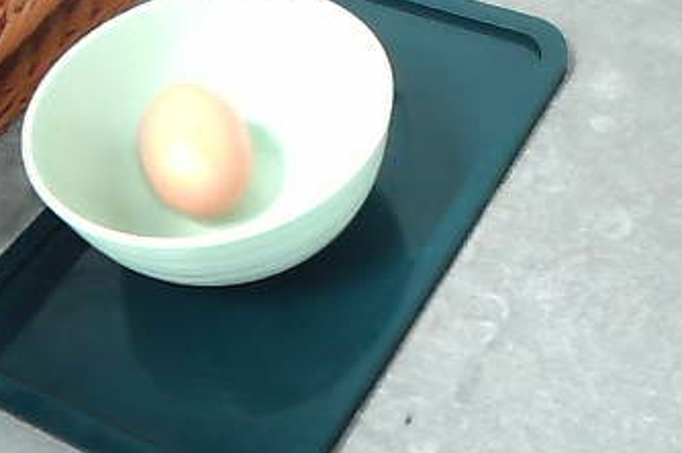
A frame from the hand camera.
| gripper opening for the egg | 1.9 inches |
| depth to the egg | 14.0 inches |
